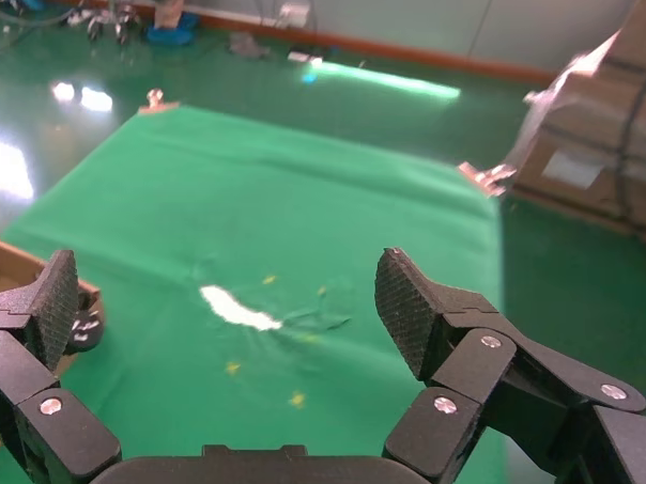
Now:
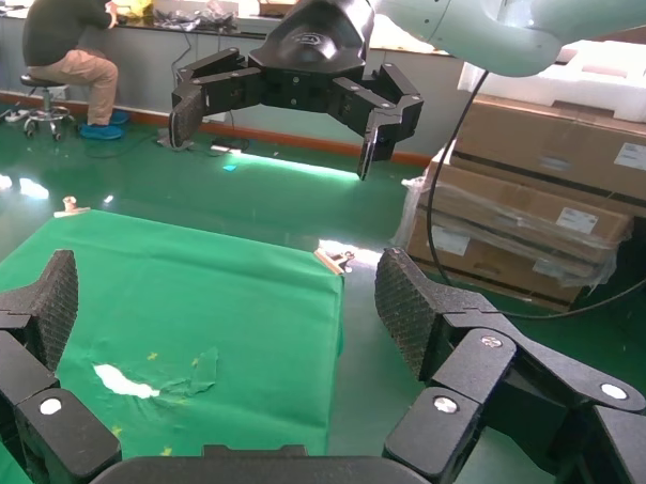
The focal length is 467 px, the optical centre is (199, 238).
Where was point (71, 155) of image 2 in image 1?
[136, 61]
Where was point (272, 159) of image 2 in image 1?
[358, 70]
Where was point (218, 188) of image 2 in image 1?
[298, 100]
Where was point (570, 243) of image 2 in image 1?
out of view
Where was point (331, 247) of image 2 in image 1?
hidden
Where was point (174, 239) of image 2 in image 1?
[282, 144]
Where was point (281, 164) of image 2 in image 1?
[368, 76]
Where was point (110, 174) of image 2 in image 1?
[179, 82]
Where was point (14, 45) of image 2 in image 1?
out of view
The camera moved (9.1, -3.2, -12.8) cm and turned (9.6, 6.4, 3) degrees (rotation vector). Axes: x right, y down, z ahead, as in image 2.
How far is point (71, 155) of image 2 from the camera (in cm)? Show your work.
Same point in image 1: (136, 61)
Lens distortion: small
With the camera's turn undone = (136, 61) rotated by (-9.6, -6.4, -3) degrees = (79, 148)
Disparity in x = 79 - 71 = 8 px, too small to triangulate
Depth by eye ≈ 314.4 cm
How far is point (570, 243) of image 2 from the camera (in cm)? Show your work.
Same point in image 1: out of view, so can't triangulate
Depth by eye ≈ 171.2 cm
